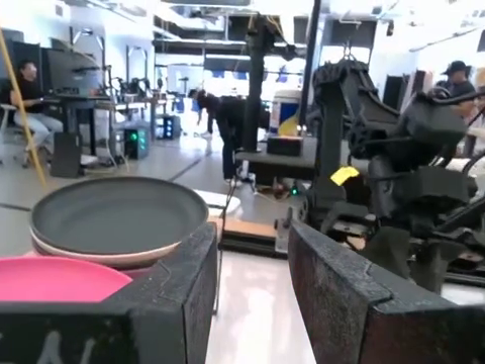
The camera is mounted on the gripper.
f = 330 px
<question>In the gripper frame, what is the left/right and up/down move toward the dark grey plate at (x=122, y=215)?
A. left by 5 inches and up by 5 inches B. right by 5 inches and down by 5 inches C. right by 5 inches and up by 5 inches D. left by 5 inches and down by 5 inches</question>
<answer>D</answer>
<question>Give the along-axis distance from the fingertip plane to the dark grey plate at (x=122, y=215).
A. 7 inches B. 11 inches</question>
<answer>B</answer>
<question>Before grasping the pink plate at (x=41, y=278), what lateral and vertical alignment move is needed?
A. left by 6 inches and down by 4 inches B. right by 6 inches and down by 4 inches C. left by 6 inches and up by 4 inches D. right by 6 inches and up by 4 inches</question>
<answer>A</answer>
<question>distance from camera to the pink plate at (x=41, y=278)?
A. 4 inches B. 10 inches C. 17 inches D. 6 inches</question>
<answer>B</answer>
